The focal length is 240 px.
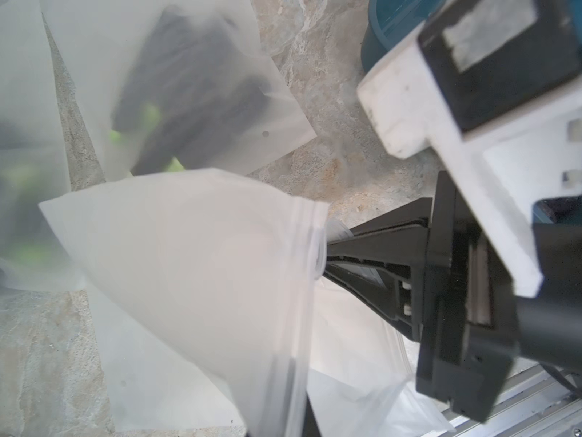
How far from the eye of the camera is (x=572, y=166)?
0.070m

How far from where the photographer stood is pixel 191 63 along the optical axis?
30.8 centimetres

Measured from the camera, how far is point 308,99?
1.047ft

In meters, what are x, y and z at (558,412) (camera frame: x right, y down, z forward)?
(0.336, 0.227, 0.302)

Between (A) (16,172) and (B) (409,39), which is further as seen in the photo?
(A) (16,172)

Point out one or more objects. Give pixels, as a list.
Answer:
- empty zip-top bag [193, 264]

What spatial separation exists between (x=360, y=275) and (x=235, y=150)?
0.716 ft

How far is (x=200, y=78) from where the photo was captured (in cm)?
30.7

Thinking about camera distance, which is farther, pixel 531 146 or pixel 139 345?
pixel 139 345

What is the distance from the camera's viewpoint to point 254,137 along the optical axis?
0.307 m

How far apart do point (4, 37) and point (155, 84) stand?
0.172m

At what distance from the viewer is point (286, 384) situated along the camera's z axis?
76 millimetres

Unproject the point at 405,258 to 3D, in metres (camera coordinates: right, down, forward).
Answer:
(0.051, 0.017, 0.109)

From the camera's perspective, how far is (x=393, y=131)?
79mm

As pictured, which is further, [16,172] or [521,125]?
[16,172]

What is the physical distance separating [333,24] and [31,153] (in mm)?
396

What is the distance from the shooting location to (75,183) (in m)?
0.280

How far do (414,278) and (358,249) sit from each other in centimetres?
3.0
